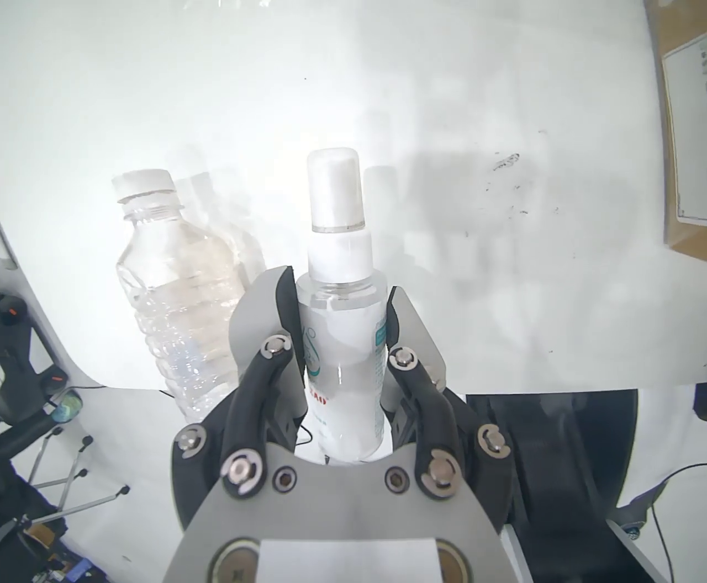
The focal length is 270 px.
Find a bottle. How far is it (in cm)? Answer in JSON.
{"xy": [342, 296], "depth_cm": 10.2}
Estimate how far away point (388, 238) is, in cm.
15.8
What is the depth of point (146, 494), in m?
1.712
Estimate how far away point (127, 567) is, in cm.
220.9
